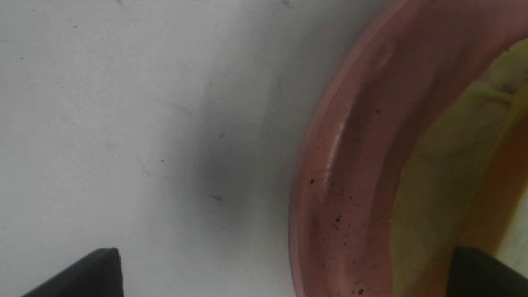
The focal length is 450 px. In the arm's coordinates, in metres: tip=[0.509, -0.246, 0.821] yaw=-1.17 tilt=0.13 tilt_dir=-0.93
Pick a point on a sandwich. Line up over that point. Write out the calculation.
Sandwich: pixel (512, 201)
Going straight down, the gripper lands at: (263, 188)
Error right in the image: about 0.073 m
Error up in the image: about 0.014 m, ignoring height (the point only appears below the landing spot because of the viewpoint)
Image right, in the arm's axes = (cos(yaw), sin(yaw)) = (cos(-1.17), sin(-1.17)) = (0.390, -0.921)
Image up, in the arm's axes = (-sin(yaw), cos(yaw)) = (0.921, 0.390)
Move = error right * image right + error up * image up = 0.073 * (0.390, -0.921) + 0.014 * (0.921, 0.390) = (0.041, -0.062) m
New position = tip + move = (0.509, -0.246) + (0.041, -0.062) = (0.550, -0.308) m
Length of the move = sqrt(0.041^2 + (-0.062)^2) = 0.074 m
Lined up before moving (within 0.02 m)? 0.074 >= 0.02, so no
